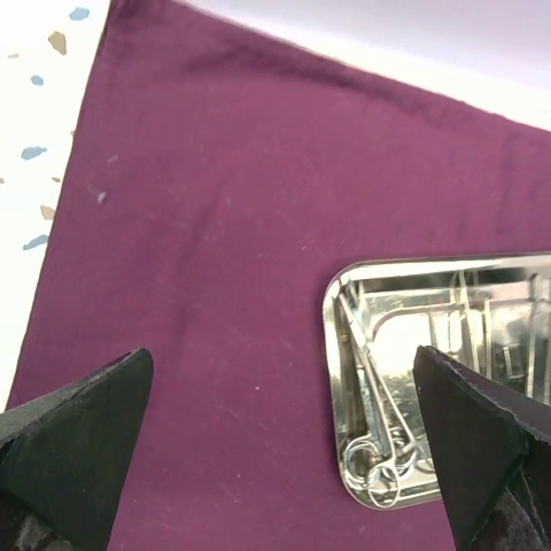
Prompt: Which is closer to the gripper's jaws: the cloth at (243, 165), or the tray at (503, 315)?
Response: cloth

